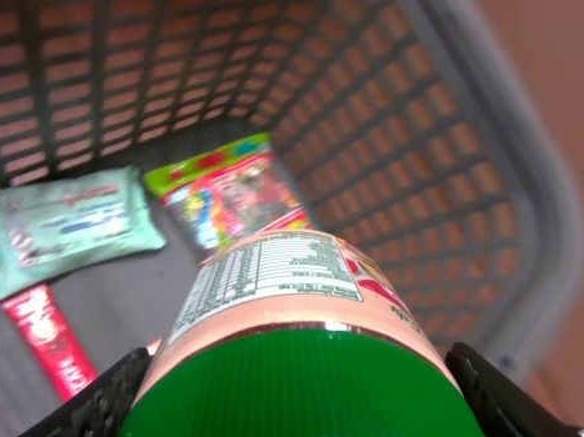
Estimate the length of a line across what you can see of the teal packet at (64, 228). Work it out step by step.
True size ≈ 7.1 cm
Opposite edges: (50, 183), (77, 267)
Size in pixels = √((77 - 50)² + (267 - 183)²) = 88 px
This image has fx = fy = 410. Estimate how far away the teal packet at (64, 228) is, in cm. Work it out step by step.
Depth = focal length · true size / size in pixels = 410 · 7.1 / 88 = 33.1 cm
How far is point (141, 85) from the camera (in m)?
0.304
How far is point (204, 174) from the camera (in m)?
0.396
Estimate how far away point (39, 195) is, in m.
0.315
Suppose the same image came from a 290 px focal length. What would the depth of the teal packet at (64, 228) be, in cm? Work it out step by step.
Depth = focal length · true size / size in pixels = 290 · 7.1 / 88 = 23.4 cm
